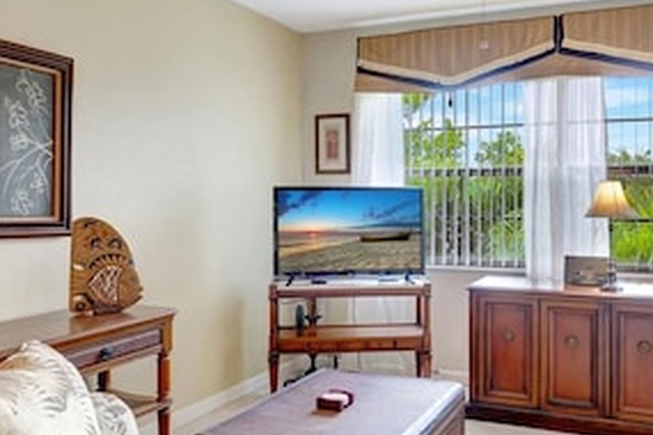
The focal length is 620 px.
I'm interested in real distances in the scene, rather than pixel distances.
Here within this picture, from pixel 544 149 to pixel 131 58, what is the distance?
2.47 meters

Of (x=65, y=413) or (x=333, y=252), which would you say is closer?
(x=65, y=413)

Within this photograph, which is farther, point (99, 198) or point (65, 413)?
point (99, 198)

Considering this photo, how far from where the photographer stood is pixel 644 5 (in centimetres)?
348

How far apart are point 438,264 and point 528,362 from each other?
3.68ft

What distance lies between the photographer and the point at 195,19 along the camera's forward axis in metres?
3.69

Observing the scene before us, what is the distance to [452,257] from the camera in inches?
170

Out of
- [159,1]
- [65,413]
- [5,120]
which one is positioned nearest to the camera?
[65,413]

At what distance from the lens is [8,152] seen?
107 inches

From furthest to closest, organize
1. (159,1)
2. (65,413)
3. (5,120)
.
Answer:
(159,1)
(5,120)
(65,413)

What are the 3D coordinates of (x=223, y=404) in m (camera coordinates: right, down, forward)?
(-0.60, 1.13, 3.89)

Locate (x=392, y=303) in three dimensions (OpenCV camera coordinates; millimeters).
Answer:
(480, 594, 4314)

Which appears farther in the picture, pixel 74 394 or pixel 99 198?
pixel 99 198

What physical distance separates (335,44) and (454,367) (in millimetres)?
2455

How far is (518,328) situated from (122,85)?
97.3 inches

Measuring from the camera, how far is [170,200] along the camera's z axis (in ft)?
11.7

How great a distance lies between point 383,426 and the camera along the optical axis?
2143 mm

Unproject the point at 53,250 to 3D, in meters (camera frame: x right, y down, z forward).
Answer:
(-1.20, 0.15, 2.95)

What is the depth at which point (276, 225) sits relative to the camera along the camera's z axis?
3.89 metres

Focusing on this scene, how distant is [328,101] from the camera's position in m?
4.61

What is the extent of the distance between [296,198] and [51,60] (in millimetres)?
1567

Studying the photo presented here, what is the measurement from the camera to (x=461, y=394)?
2.56 m

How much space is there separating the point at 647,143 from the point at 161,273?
2972 mm
